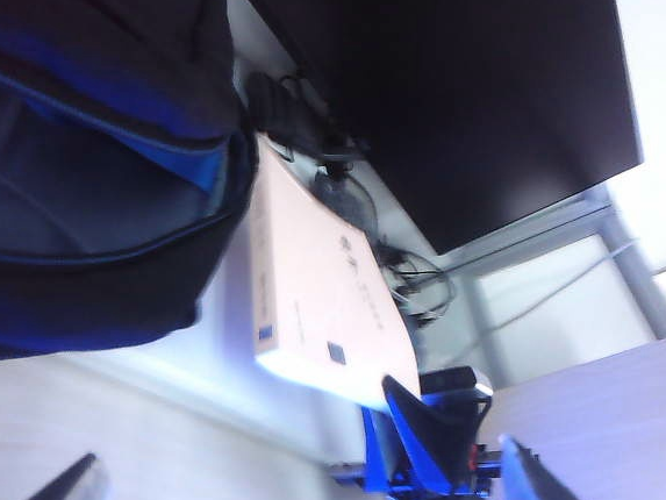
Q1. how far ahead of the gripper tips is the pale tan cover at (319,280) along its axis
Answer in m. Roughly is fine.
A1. approx. 0.26 meters

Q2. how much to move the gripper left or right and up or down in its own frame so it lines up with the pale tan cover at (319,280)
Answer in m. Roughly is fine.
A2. left 0.02 meters, down 0.13 meters

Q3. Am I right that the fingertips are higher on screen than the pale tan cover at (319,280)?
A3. no

